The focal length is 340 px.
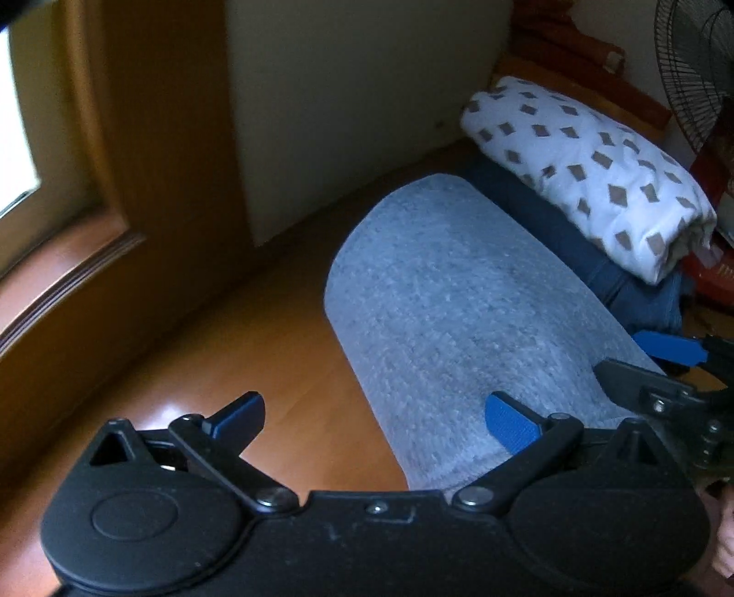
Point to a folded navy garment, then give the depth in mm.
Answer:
(574, 244), 221 mm

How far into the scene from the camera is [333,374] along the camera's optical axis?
0.791ft

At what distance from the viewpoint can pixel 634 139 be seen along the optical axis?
0.179 m

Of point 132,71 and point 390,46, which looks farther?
point 390,46

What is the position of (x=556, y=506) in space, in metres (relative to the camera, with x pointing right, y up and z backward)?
(0.035, -0.037, -0.052)

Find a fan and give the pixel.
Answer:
[697, 69]

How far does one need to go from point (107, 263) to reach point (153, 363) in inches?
3.57

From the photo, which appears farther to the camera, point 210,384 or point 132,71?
point 210,384

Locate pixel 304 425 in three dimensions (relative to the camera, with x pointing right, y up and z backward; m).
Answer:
(-0.047, -0.072, -0.215)

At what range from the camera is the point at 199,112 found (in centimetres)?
17.0

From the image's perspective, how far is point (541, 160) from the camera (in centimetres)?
21.7

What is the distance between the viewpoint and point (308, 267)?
31.1 centimetres

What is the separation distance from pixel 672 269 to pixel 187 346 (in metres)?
0.356

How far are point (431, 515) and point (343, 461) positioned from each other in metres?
0.157

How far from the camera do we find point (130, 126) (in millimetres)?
139

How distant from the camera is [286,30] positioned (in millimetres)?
197

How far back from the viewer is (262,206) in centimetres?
28.6

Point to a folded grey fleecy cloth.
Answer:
(459,312)

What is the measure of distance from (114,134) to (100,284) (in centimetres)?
9.8

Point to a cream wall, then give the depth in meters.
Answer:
(358, 92), 0.303 meters

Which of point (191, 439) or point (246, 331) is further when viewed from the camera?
point (246, 331)
